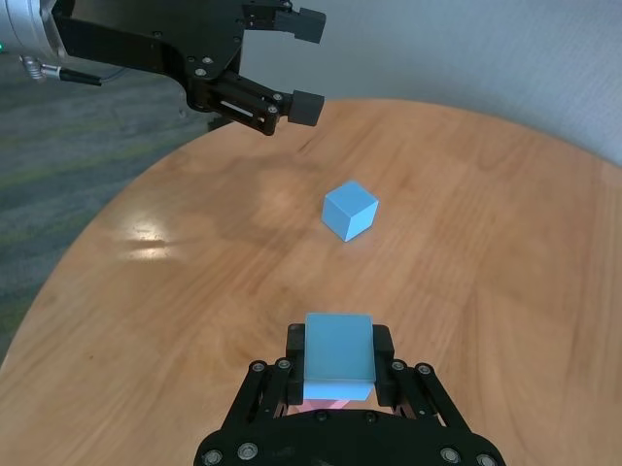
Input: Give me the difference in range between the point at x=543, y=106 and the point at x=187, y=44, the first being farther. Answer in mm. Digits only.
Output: 257
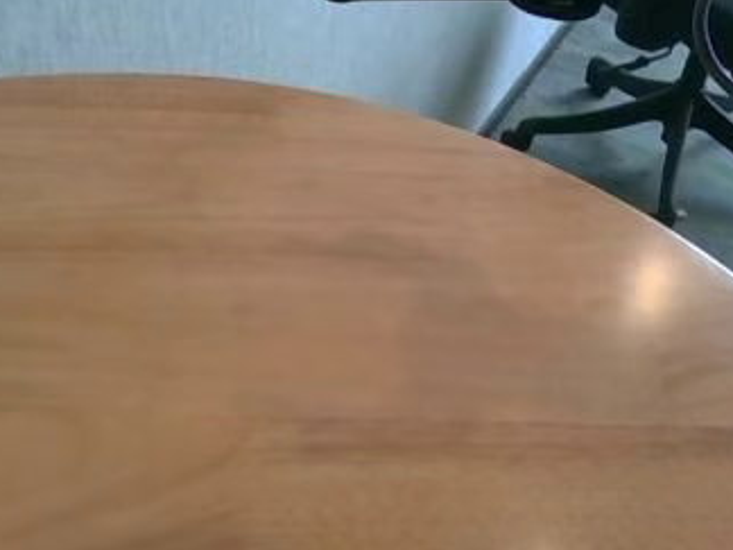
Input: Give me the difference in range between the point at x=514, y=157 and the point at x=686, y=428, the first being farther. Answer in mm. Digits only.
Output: 129
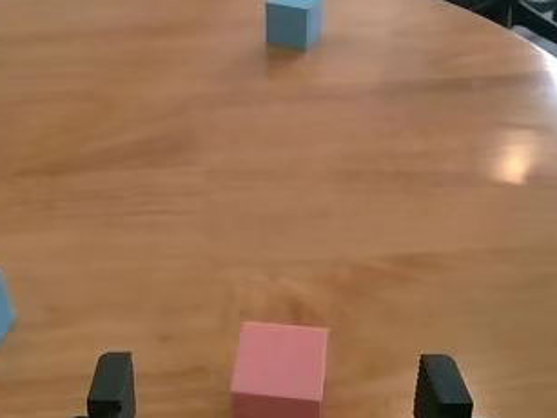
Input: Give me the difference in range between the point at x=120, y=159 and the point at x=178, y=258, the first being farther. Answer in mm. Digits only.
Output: 60
